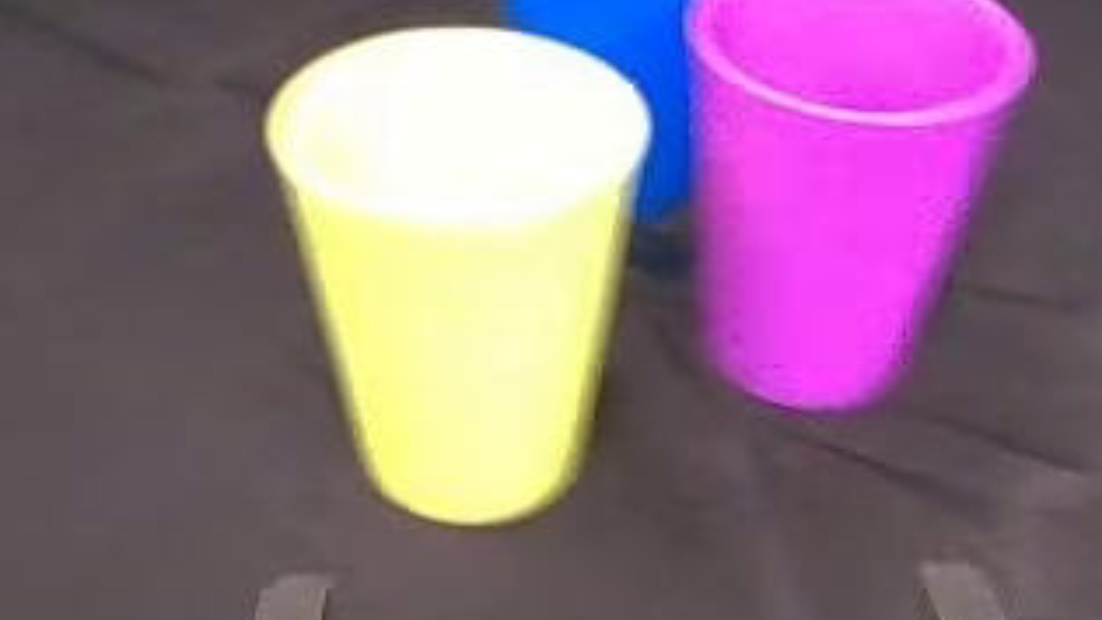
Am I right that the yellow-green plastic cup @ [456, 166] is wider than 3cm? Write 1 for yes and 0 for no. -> 1
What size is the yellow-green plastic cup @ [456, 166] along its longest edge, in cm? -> 9.4
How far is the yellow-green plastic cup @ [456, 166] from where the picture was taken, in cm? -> 26.8
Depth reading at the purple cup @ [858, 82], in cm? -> 30.4
